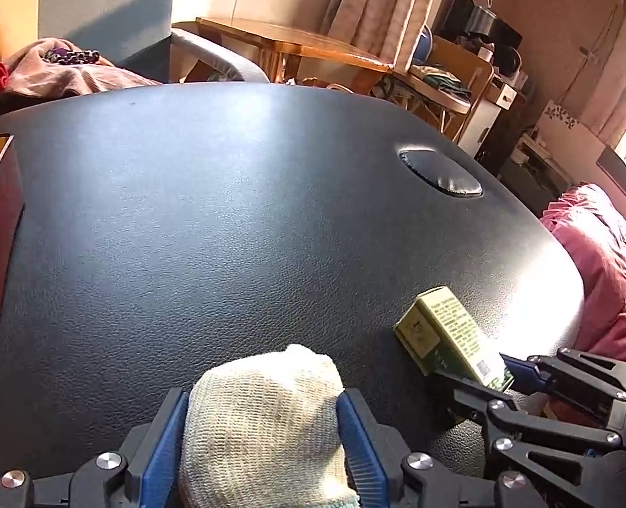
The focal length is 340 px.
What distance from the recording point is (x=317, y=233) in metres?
0.251

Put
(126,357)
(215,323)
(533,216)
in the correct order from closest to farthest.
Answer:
(126,357)
(215,323)
(533,216)

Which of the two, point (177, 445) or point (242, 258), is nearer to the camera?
point (177, 445)

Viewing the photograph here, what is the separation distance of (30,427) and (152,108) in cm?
35.3

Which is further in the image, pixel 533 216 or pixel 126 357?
pixel 533 216

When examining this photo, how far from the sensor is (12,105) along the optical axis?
13.68 inches

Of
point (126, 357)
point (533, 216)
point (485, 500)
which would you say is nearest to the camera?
point (485, 500)

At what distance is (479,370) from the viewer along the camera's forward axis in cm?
15.6

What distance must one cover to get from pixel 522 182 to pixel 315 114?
91.81 inches

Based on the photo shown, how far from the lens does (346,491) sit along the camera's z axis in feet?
0.313

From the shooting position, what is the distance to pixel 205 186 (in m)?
0.251

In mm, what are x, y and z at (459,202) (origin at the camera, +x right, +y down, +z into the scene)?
(188, -69, 401)

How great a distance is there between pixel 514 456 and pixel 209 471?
0.105m

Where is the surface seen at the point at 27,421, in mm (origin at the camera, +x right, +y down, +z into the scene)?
(-124, 70, 95)

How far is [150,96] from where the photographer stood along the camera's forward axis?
1.191 ft

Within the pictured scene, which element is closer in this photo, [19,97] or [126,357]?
[126,357]

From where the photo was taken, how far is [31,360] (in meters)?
0.115

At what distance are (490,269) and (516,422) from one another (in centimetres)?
22.6

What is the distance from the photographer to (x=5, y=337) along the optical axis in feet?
0.379

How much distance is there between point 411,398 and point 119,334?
162 mm

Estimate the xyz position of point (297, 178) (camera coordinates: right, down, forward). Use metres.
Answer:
(-0.013, -0.069, 0.301)

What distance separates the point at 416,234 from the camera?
0.299m

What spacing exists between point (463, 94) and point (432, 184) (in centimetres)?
153.4
